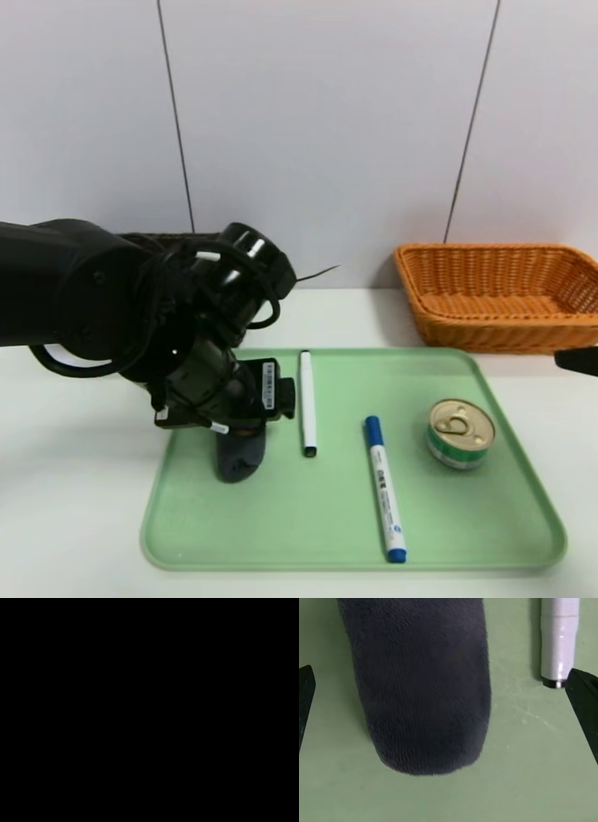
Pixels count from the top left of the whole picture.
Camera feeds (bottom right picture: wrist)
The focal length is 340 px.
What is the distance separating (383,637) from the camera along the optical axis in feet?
0.40

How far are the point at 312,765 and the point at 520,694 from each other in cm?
11.7

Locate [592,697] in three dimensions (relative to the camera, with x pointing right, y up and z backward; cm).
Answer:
(4.4, 0.4, -10.9)

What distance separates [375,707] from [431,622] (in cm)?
4.1

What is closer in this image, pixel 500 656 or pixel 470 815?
pixel 500 656

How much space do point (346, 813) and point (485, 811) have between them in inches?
3.18

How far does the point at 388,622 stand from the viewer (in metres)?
0.12

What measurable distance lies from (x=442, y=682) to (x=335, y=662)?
0.06m

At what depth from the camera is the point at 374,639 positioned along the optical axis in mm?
124

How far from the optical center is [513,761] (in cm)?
20.2

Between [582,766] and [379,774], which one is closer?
[379,774]

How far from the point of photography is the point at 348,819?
186mm

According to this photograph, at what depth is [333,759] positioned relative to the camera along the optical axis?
173 millimetres

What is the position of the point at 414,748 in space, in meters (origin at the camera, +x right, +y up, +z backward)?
(-0.014, -0.016, -0.138)

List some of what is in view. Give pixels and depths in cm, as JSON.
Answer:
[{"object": "folded dark grey cloth", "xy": [408, 628], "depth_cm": 12.0}]

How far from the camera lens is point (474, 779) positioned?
19.9 centimetres

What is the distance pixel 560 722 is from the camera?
20.2 cm

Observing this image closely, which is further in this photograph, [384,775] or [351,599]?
[384,775]
